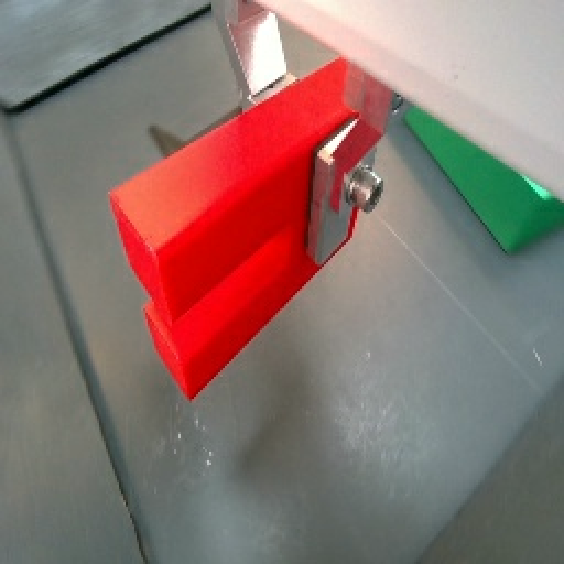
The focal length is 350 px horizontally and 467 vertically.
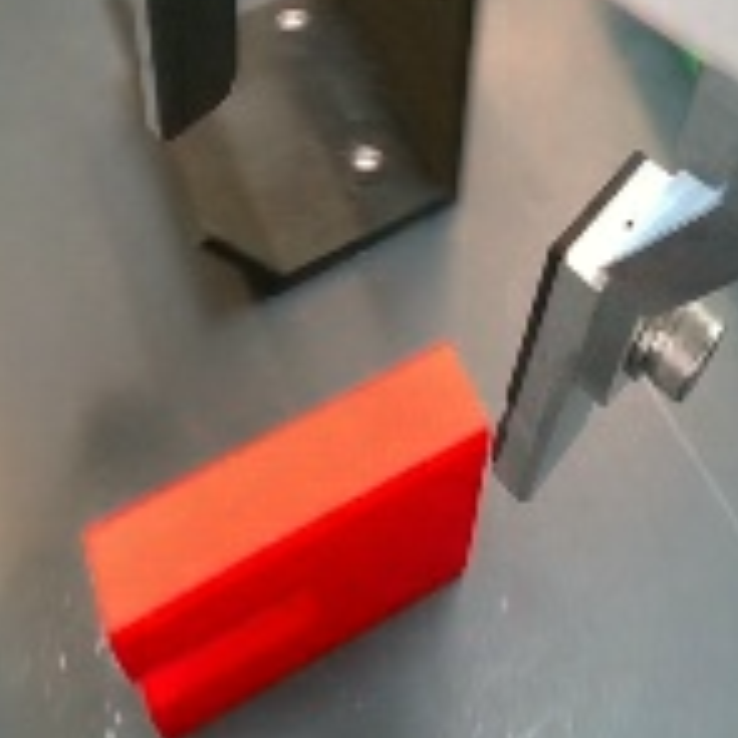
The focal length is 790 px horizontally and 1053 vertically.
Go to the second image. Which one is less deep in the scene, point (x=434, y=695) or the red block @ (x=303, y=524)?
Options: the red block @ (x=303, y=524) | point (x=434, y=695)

the red block @ (x=303, y=524)

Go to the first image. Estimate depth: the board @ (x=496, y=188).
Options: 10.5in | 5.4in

10.5in

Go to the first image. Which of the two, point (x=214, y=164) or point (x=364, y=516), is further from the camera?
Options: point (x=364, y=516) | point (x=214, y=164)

point (x=364, y=516)

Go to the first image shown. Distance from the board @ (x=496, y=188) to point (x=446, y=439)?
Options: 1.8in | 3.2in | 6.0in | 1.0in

6.0in

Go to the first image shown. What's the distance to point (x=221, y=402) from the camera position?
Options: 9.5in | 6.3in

9.5in

